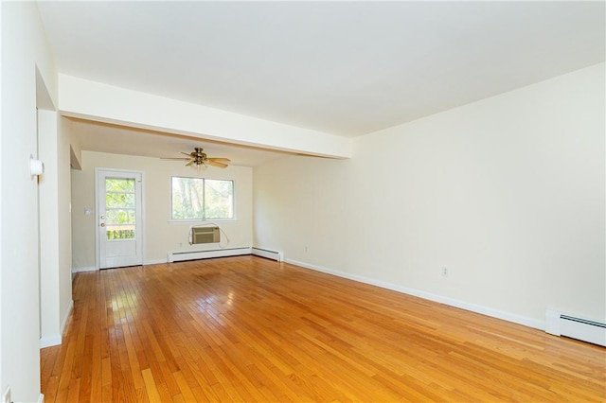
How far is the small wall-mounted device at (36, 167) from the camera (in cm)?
167.4
